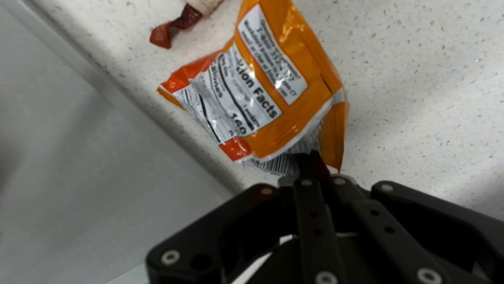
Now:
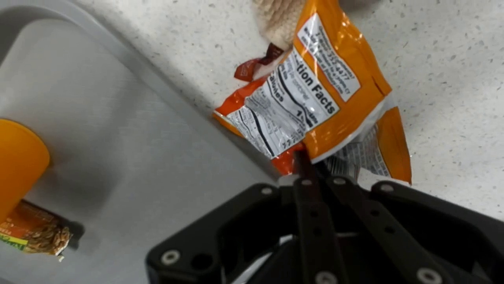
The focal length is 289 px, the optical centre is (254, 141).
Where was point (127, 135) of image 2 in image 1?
[27, 105]
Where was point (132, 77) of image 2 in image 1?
[28, 33]
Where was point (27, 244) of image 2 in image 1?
out of view
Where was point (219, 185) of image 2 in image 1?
[140, 167]
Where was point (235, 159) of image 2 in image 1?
[156, 137]
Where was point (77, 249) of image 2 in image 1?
out of view
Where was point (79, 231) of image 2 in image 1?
out of view
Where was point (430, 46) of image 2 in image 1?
[351, 22]
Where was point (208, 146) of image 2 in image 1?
[124, 122]
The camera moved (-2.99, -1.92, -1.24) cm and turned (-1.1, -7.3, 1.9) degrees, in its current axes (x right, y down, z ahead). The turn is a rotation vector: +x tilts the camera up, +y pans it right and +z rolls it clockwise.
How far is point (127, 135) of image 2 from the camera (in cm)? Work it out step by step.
In image 1: (27, 105)
Lens distortion: small
Without the rotation = (27, 105) rotated by (1.1, 7.3, -1.9) degrees = (80, 109)
Parallax in x = 80 - 127 = -47 px
Pixels from centre = 80 - 254 = -174 px
Depth = (focal length * move right - pixels from centre * move ahead) / parallax = (289 * (-2.99) - (-174) * (-1.24)) / (-47) = (-864.11 - 215.76) / (-47) = -1079.87 / (-47) = 23.0 cm
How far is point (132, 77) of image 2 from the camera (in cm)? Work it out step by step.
In image 1: (28, 33)
Lens distortion: small
Without the rotation = (28, 33) rotated by (1.1, 7.3, -1.9) degrees = (78, 43)
Parallax in x = 78 - 132 = -54 px
Pixels from centre = 78 - 254 = -176 px
Depth = (focal length * move right - pixels from centre * move ahead) / parallax = (289 * (-2.99) - (-176) * (-1.24)) / (-54) = (-864.11 - 218.24) / (-54) = -1082.35 / (-54) = 20.0 cm
